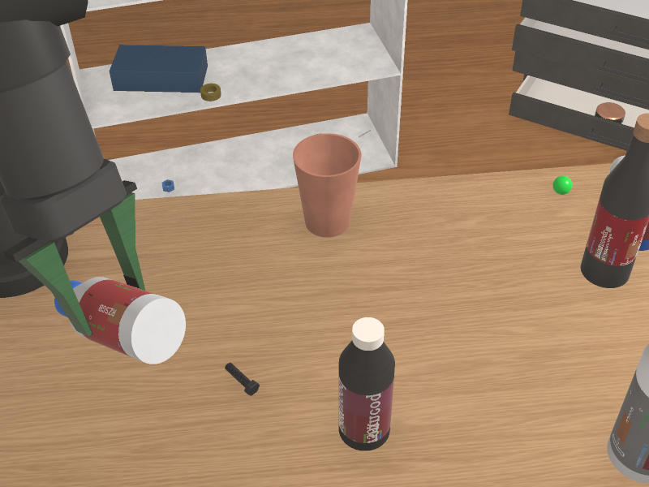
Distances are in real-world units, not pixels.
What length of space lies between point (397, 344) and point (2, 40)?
0.613 meters

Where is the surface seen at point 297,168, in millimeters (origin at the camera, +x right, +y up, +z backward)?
(-33, 92, -1086)

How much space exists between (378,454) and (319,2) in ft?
8.363

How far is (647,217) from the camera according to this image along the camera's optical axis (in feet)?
3.336

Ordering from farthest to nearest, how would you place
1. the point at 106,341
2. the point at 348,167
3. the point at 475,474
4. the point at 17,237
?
the point at 348,167 → the point at 17,237 → the point at 475,474 → the point at 106,341

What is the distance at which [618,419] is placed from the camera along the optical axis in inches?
35.17

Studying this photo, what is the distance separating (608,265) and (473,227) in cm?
18.4

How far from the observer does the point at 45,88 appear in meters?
0.568

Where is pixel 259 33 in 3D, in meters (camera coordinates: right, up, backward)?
(-0.226, 0.726, -3.082)

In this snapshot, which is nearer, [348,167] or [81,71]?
[348,167]

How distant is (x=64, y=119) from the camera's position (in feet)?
1.912

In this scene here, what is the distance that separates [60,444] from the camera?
3.087 feet

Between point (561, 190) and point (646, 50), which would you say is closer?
point (561, 190)

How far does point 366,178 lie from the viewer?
253.5cm

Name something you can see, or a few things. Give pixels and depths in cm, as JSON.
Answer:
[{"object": "bottle", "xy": [130, 319], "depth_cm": 62.9}]

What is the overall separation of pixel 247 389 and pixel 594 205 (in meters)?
0.541

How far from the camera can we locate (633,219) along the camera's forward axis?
3.308 ft

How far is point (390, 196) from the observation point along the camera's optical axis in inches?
47.76
